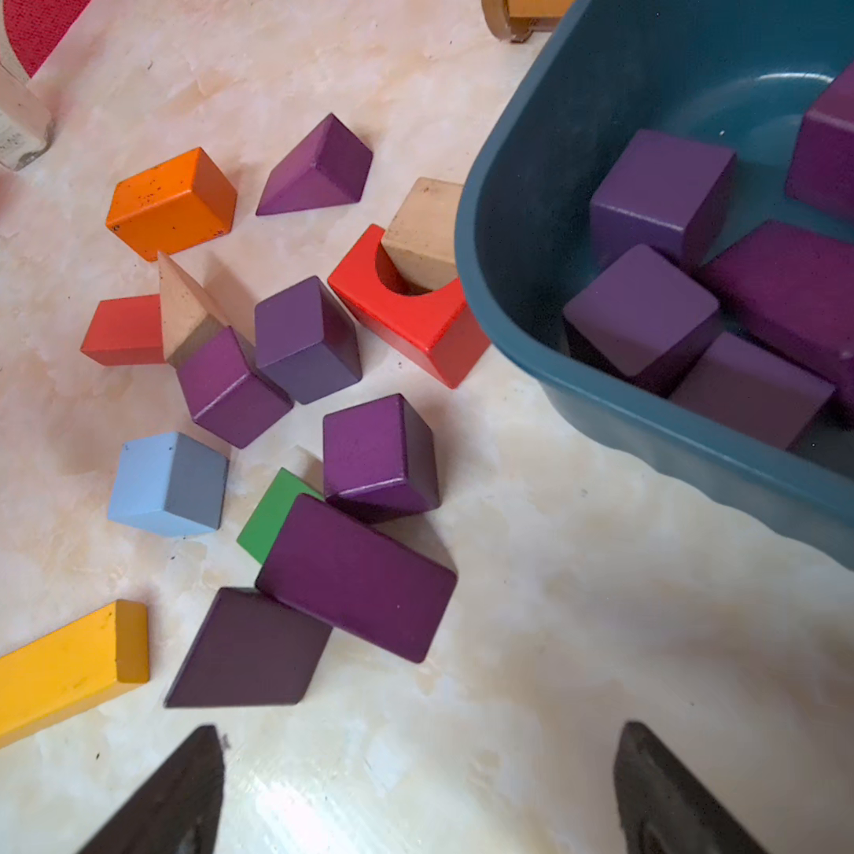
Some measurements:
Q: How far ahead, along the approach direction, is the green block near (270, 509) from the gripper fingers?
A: About 4 in.
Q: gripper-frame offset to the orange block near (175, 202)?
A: It's 5 in left, 3 in up and 9 in forward.
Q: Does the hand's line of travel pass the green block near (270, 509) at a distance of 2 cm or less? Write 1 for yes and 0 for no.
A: 0
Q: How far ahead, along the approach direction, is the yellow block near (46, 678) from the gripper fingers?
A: It's 3 in.
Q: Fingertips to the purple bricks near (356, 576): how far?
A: 3 in away.
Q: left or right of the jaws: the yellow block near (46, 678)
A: It's left for the yellow block near (46, 678).
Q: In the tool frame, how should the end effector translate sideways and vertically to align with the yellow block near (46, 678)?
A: The in-plane displacement from the gripper axis to the yellow block near (46, 678) amounts to 6 in left and 3 in down.
